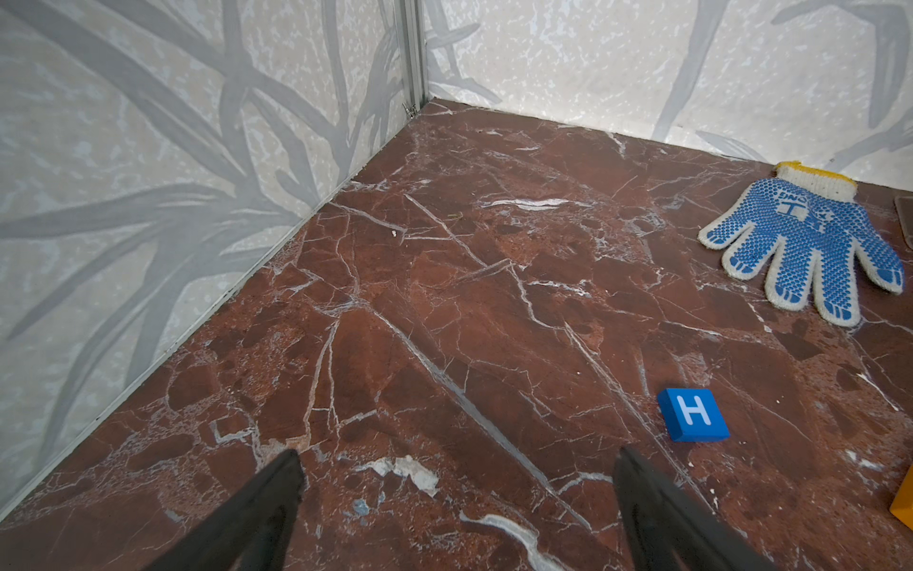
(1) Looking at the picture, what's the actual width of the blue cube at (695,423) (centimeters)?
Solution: 3.4 centimeters
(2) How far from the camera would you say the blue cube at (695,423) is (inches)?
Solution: 8.2 inches
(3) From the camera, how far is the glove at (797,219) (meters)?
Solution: 0.331 meters
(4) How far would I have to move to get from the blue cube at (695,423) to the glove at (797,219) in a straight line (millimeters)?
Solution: 275 millimeters
